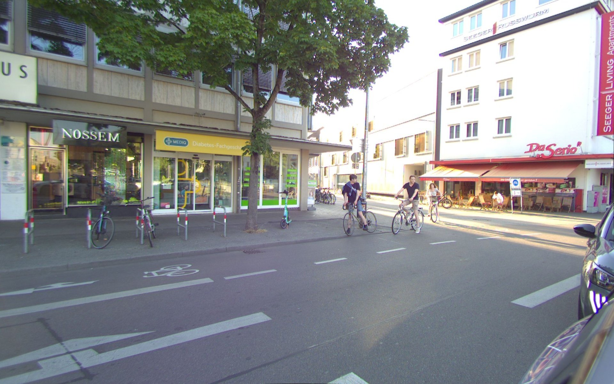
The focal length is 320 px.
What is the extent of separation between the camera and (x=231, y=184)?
13908 millimetres

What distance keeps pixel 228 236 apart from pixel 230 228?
142cm

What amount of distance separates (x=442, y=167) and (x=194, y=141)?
22338 millimetres

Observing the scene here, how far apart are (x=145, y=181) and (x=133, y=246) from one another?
211 inches

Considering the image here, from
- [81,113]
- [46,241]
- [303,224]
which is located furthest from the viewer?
[303,224]

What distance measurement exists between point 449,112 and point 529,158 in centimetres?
787

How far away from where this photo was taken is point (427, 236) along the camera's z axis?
9.38m

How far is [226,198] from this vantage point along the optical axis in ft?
48.0

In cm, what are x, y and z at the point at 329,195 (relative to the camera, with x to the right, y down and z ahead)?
(187, 48, 2236)

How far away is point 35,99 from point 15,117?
103 centimetres

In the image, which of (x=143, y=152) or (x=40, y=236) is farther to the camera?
(x=143, y=152)

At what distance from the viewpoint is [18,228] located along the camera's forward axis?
847 cm

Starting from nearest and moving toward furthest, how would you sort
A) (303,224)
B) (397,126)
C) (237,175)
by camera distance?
(303,224) < (237,175) < (397,126)

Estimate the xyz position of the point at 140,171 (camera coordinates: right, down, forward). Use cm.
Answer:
(-594, -59, 1163)

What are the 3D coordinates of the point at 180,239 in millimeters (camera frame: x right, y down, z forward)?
(-3116, 1264, 8114)

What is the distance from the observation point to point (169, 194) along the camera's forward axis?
15.0m

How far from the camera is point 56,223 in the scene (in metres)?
9.57

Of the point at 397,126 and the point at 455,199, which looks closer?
the point at 455,199

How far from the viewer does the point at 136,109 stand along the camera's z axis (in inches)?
461

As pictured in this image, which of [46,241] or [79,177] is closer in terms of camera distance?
[46,241]

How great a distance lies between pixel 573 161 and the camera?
20.5m

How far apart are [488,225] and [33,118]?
50.6ft

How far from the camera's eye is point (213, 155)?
1342 cm
